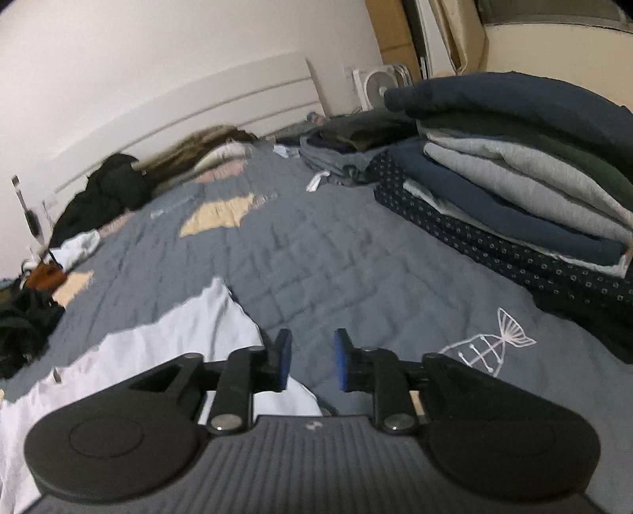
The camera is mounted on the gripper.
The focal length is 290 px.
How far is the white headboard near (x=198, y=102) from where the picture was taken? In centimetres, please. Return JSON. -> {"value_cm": 138.1}
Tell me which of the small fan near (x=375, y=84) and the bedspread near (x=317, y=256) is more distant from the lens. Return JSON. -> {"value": "small fan"}
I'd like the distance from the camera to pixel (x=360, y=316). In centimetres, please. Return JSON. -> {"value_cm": 30.7}
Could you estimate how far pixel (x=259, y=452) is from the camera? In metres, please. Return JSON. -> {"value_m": 0.048}
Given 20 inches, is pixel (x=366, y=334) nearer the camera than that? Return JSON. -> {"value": true}
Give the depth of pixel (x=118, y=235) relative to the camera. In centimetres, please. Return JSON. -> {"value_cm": 88.8}
